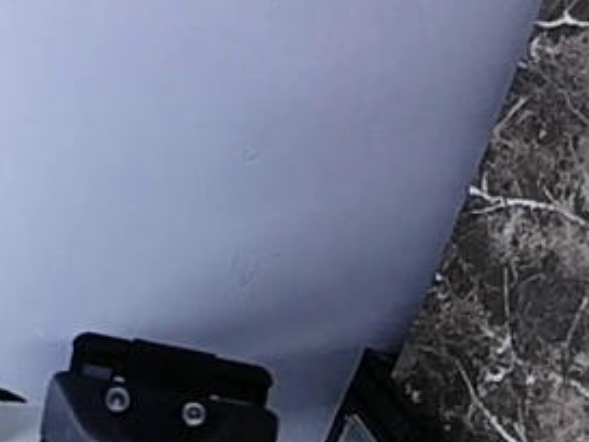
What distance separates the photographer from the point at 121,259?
0.620 m

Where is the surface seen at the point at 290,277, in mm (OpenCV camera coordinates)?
(-4, 51, 676)

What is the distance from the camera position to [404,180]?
68.2 centimetres

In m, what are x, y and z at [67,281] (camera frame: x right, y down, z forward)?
(-0.193, 0.049, 0.610)

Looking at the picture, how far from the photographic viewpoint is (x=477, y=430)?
0.554 m

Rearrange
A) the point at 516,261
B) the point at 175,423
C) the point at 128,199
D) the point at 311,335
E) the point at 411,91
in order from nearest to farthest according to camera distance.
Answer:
1. the point at 175,423
2. the point at 516,261
3. the point at 128,199
4. the point at 411,91
5. the point at 311,335

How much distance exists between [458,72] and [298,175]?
17.8 cm

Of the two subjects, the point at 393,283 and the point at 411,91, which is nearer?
the point at 411,91

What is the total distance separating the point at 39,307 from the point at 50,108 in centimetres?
17.1

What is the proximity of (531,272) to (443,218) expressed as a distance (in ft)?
0.558

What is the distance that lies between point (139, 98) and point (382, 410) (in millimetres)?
359

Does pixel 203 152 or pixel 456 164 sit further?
pixel 456 164

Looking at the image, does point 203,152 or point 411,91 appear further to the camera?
point 411,91

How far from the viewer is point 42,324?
2.011ft

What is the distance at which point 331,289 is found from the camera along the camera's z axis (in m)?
0.695

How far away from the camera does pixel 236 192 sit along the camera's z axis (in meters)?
0.636

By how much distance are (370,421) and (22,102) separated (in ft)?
1.407

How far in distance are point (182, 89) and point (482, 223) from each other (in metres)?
0.273

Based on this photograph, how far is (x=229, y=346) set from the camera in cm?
68.0

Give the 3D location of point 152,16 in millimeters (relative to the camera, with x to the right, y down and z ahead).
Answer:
(-111, -165, 569)

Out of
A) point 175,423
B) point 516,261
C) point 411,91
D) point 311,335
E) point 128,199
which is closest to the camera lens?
point 175,423

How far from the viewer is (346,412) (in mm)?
734

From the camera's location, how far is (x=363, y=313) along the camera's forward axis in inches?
28.14
